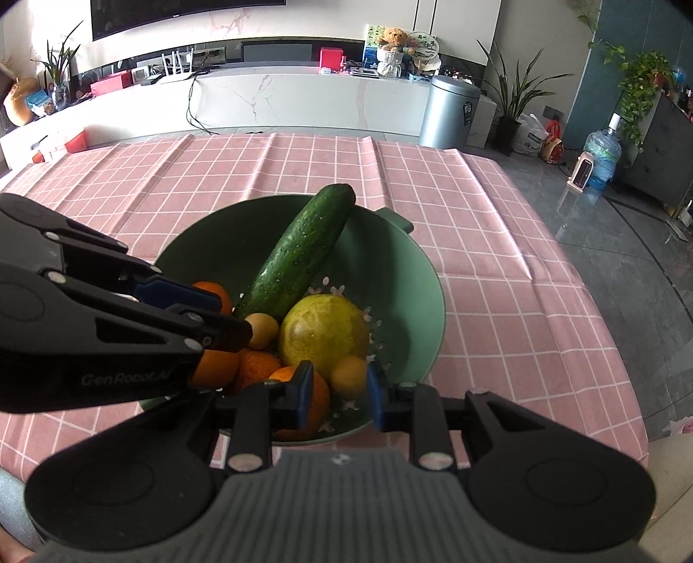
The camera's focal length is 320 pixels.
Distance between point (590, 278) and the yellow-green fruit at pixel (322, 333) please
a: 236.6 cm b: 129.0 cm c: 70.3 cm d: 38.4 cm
b
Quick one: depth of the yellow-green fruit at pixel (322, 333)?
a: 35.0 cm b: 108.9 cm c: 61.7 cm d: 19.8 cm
d
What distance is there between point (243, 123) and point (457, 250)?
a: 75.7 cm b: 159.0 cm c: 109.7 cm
b
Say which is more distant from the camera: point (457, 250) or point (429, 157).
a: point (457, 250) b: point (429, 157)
b
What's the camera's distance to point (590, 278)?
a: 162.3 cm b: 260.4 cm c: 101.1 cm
c
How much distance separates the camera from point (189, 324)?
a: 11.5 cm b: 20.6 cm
a
